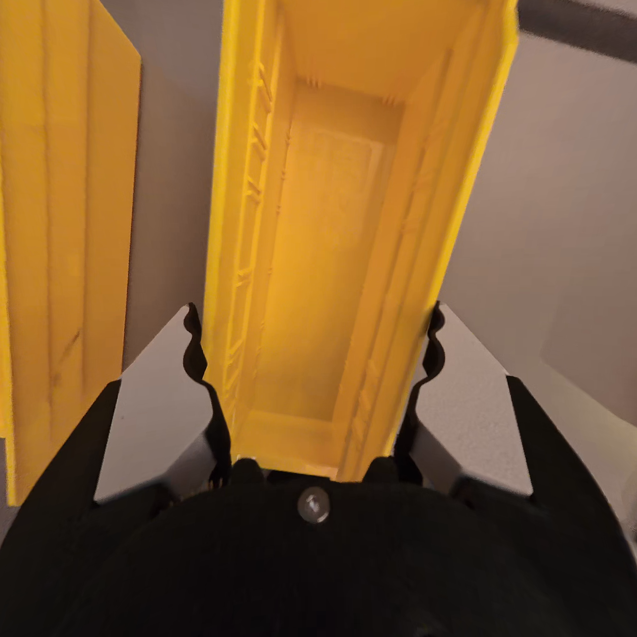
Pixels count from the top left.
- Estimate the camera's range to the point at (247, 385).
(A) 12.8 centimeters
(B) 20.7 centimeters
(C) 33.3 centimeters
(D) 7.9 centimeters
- (B)
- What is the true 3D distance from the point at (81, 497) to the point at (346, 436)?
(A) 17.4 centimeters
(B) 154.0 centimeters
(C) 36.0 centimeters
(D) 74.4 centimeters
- (A)
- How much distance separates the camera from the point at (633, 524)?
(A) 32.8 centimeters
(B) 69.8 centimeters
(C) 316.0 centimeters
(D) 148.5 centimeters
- (A)
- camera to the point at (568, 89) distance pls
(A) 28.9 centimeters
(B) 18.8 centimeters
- (B)
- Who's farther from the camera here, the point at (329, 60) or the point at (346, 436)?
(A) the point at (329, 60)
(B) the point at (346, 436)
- (B)
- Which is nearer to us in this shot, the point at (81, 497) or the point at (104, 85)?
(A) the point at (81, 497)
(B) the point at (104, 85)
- (A)
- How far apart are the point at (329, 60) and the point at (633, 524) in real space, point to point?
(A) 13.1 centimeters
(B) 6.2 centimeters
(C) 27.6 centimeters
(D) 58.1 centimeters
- (D)
